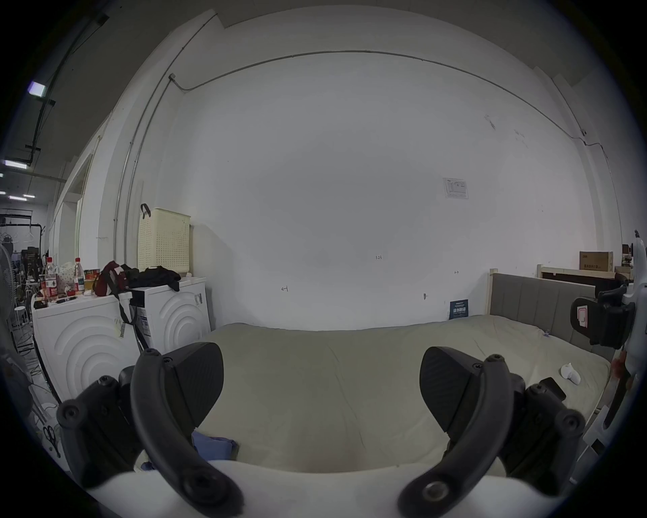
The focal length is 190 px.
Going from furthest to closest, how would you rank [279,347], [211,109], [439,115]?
[211,109], [439,115], [279,347]

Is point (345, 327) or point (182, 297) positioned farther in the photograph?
point (345, 327)

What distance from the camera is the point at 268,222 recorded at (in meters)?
1.300

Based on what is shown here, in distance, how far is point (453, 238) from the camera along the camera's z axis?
119.4 cm

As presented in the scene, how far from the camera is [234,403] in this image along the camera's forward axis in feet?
1.530

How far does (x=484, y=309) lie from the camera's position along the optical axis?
115.6cm

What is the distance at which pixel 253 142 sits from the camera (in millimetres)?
1301

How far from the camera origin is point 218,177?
1328 mm

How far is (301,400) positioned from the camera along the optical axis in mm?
517

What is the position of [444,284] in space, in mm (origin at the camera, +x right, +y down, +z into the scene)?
(870, 177, 1202)

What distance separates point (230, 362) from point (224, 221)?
1.031 meters

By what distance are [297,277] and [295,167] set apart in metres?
0.793

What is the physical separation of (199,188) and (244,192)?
1.570 feet

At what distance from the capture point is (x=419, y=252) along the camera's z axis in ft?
3.997

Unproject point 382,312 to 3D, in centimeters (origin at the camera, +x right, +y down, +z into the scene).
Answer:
(40.1, 36.3, 123.8)

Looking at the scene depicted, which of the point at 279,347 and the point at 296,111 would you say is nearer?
the point at 279,347

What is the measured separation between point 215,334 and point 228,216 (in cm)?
86.4

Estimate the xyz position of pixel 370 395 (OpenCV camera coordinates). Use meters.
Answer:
(0.156, 0.459, 0.528)

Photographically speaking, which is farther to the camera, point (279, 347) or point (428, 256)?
point (428, 256)

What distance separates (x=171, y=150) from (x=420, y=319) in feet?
9.167

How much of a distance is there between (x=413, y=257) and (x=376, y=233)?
31.1 centimetres

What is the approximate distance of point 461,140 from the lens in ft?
3.811

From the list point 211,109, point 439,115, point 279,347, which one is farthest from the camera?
point 211,109
